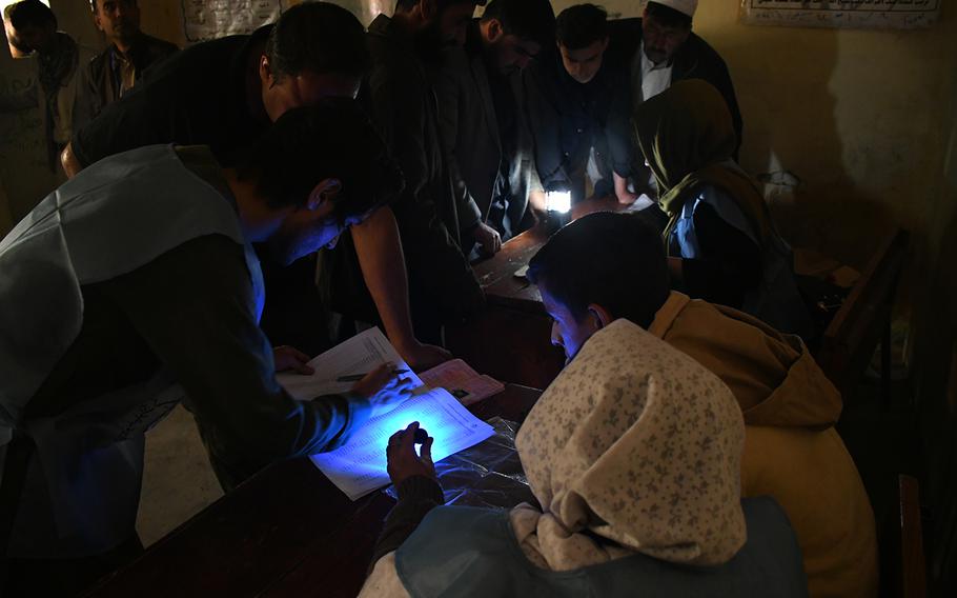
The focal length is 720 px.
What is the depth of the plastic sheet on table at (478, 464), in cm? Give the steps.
Endpoints: (436, 467), (521, 468)
Real span ≈ 15.2 cm
Span in the image = √((521 − 436)² + (468 − 467)²) = 85 px
Distance from the camera = focal length × real span / span in the image = 720 × 15.2 / 85 = 128.8 cm
